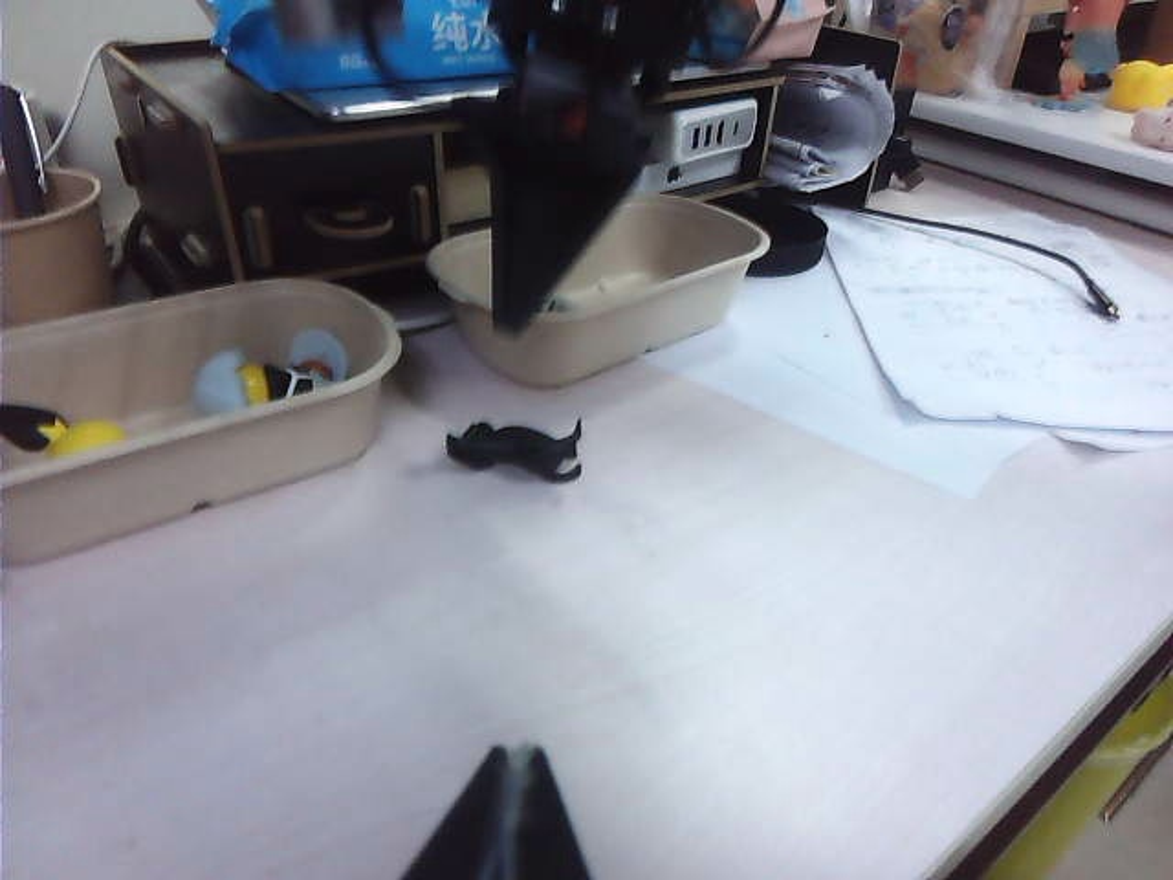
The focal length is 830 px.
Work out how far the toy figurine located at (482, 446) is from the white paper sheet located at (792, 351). 19.4cm.
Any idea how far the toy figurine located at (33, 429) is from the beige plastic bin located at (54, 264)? 7.0cm.
